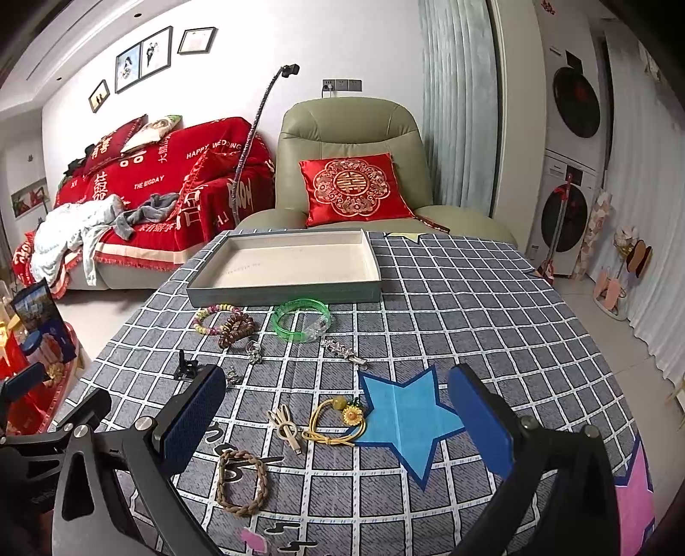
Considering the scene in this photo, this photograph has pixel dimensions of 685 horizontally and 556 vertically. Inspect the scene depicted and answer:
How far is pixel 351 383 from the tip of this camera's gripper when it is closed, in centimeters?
14.3

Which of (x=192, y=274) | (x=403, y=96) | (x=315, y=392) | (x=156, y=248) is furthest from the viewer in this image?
(x=403, y=96)

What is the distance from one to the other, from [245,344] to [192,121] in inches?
78.88

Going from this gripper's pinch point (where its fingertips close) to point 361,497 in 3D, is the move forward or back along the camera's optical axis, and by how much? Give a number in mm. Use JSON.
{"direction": "forward", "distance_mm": 30}

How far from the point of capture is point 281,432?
0.693 ft

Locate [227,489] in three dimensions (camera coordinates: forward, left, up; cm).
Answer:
(15.9, 8.9, -16.4)

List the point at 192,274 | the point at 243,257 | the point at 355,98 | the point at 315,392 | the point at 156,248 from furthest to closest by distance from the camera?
1. the point at 355,98
2. the point at 156,248
3. the point at 243,257
4. the point at 192,274
5. the point at 315,392

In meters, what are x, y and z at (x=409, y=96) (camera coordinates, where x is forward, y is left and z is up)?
(1.373, -0.501, 1.326)

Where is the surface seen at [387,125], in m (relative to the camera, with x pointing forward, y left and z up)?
(1.126, -0.266, 0.844)

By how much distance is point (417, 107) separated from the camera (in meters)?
1.409

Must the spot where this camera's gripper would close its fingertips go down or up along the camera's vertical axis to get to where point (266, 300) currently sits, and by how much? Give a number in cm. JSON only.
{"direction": "up", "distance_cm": 2.5}

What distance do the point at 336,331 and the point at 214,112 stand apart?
194.4cm

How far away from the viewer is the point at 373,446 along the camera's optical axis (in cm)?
19.9

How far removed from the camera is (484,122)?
0.799 metres

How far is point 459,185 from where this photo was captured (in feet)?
3.568

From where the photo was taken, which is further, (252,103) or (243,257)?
(252,103)

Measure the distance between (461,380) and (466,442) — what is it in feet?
0.519

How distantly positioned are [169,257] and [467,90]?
1.523 metres

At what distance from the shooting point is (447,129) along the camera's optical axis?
107.4cm

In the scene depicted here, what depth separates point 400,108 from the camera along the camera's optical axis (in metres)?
1.132

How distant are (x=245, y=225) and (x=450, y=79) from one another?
1188mm

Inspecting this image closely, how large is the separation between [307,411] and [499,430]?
200 mm

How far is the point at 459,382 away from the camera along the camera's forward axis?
0.095m

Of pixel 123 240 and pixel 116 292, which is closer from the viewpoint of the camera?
pixel 123 240

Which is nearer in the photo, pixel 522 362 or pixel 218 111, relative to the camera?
pixel 522 362

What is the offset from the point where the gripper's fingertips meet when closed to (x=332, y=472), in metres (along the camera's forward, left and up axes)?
(0.050, 0.003, -0.111)

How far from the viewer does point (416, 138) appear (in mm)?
1152
